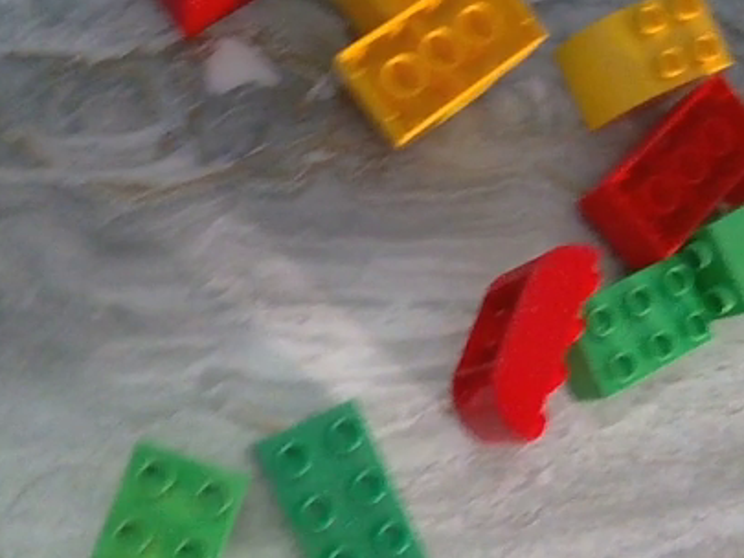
A point one quarter of the way from the long green brick located at (x=324, y=468) toward the red lego located at (x=528, y=325) lies on which side of the long green brick located at (x=324, y=468), left or right?
Answer:
Right
If the gripper is at the image centre, which way, right or left, must it move in the image to get away from the red lego located at (x=528, y=325)?
Answer:
Left
If a printer prints this photo starting from its top edge, which of the red lego located at (x=528, y=325) or the long green brick located at (x=324, y=468) gets printed first?
Answer:
The red lego
